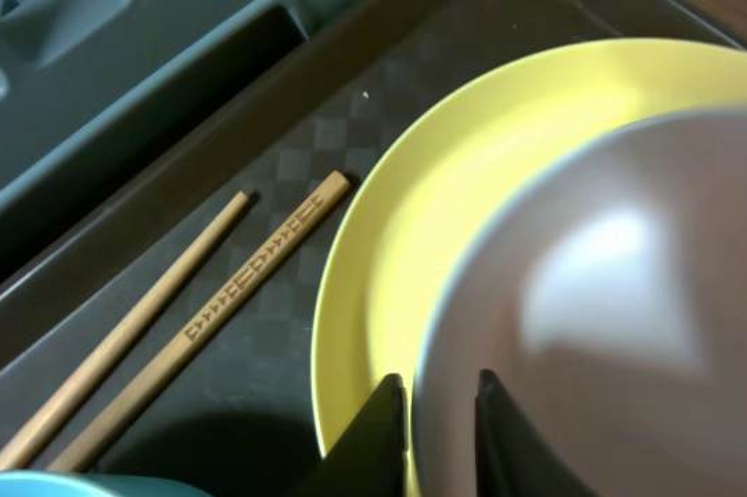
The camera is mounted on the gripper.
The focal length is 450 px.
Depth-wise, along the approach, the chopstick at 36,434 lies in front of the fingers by 3 centimeters.
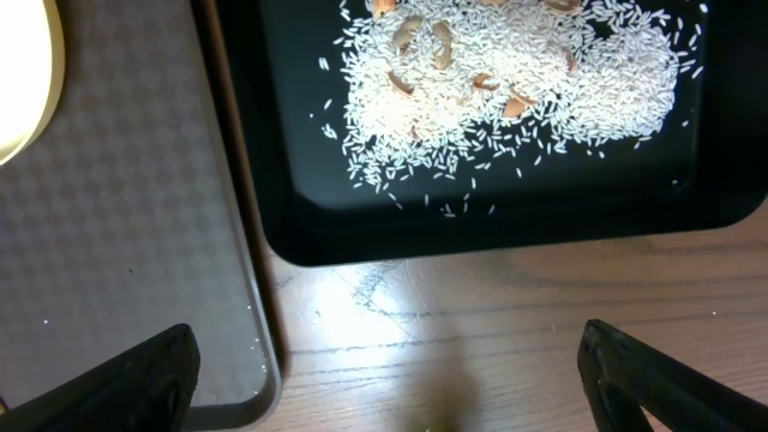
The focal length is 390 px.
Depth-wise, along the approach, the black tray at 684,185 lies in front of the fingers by 15 centimeters.
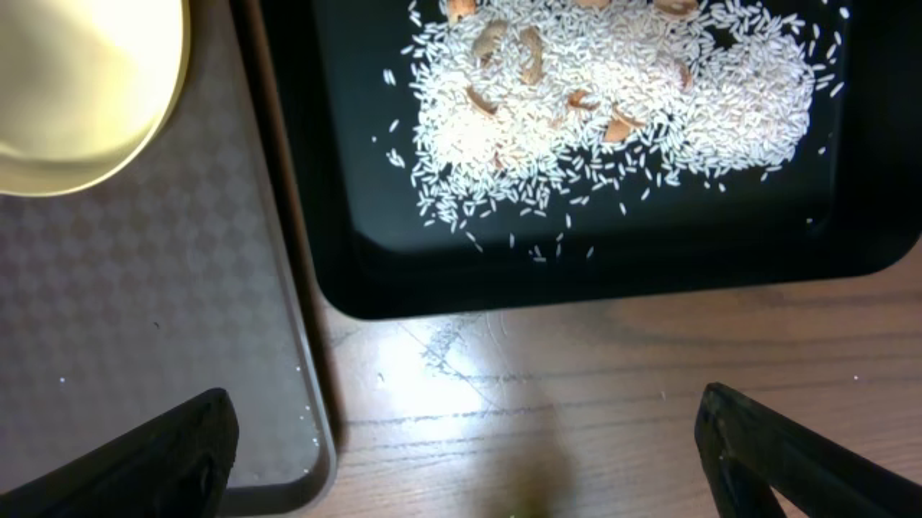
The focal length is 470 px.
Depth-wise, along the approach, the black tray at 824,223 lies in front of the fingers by 15 centimeters.
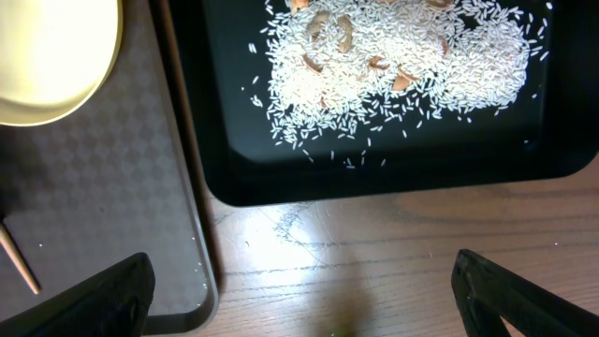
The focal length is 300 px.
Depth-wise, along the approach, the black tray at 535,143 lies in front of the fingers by 15 centimeters.
